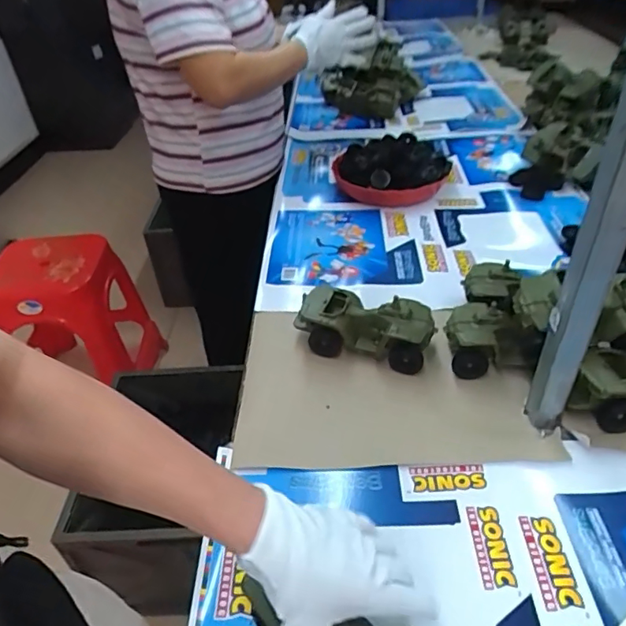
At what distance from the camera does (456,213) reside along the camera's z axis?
98.8 cm

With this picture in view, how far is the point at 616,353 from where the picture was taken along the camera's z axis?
1.971ft

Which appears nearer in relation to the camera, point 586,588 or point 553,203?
point 586,588

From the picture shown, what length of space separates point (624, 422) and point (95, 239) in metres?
1.321

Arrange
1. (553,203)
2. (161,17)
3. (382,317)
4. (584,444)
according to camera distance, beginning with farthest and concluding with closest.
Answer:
(553,203)
(161,17)
(382,317)
(584,444)

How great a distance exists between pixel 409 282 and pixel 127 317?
1123 millimetres

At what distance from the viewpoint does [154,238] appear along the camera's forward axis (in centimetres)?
173.0

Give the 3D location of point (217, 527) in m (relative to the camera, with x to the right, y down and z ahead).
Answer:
(-0.063, 0.141, 0.341)

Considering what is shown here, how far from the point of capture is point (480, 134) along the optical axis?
127.2 centimetres

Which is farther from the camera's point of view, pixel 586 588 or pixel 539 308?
pixel 539 308

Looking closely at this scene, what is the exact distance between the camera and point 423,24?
2534 millimetres

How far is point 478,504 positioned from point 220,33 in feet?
2.542

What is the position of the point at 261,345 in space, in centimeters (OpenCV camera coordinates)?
(-7.4, 4.7, 74.2)

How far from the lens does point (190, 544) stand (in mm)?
964

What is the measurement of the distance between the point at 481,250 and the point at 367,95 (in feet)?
2.545

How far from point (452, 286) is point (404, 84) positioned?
870mm

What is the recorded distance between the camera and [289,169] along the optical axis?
1.163 m

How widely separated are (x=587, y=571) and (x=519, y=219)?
65.6 cm

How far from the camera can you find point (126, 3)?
0.843m

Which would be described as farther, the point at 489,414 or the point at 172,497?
the point at 489,414

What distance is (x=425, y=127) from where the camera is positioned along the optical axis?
1.341 metres

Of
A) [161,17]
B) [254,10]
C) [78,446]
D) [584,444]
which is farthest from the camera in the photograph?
[254,10]

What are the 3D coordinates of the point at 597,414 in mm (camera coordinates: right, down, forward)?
(322, 115, 585)
